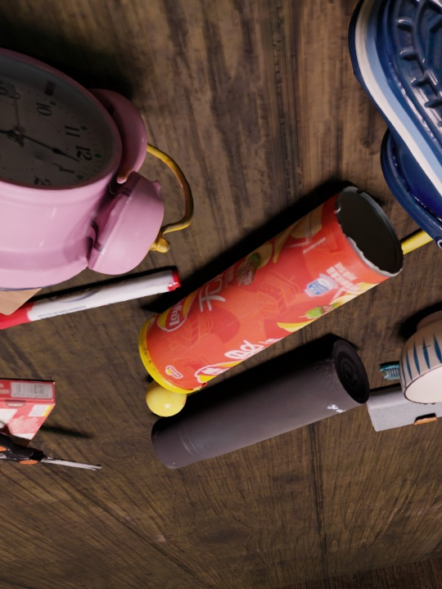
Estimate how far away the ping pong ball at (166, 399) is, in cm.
74.4
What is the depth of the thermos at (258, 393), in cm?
79.4
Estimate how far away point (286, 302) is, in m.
0.527
